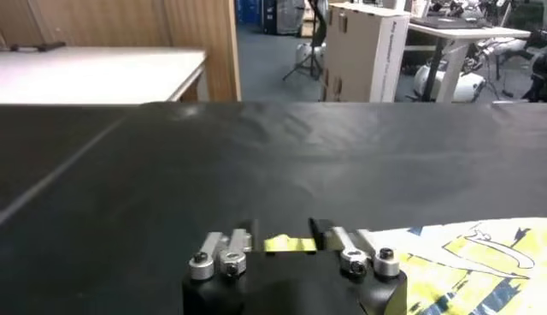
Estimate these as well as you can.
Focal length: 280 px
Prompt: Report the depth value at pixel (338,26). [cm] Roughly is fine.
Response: Approximately 142 cm.

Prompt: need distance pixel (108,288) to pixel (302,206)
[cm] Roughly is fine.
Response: roughly 19 cm

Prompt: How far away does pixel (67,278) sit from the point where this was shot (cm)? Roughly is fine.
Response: Somewhere near 24 cm.

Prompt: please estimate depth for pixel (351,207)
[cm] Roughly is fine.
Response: 30 cm from the camera.

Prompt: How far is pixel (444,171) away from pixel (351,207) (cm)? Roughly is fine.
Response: 14 cm

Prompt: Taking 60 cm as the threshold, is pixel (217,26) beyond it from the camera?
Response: Yes.

